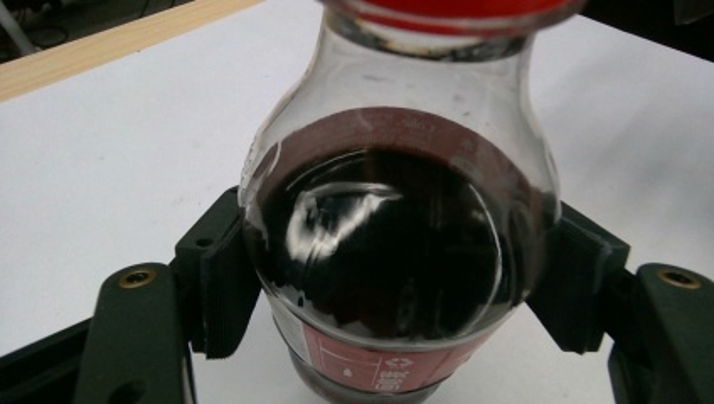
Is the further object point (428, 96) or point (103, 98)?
point (103, 98)

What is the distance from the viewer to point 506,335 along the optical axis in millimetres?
194

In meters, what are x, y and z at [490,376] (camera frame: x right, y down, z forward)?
(0.067, 0.087, 0.181)

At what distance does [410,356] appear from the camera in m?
0.071

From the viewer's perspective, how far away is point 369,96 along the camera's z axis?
0.063 m

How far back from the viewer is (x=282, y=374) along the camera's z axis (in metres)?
0.177

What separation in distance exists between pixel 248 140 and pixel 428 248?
0.232m

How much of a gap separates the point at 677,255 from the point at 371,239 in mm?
260

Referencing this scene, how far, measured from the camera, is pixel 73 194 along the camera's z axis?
23.5cm

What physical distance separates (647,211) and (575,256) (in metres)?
0.227

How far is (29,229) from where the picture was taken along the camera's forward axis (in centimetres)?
21.8

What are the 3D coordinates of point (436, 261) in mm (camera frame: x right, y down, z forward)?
(14, 11, 65)

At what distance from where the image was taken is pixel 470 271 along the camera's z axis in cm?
6.7

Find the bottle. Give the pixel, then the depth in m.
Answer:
(396,253), 0.065 m

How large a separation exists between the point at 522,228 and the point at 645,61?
417mm

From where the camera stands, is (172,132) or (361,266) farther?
(172,132)

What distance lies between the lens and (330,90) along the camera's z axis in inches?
2.59

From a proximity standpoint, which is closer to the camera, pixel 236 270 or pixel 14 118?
pixel 236 270
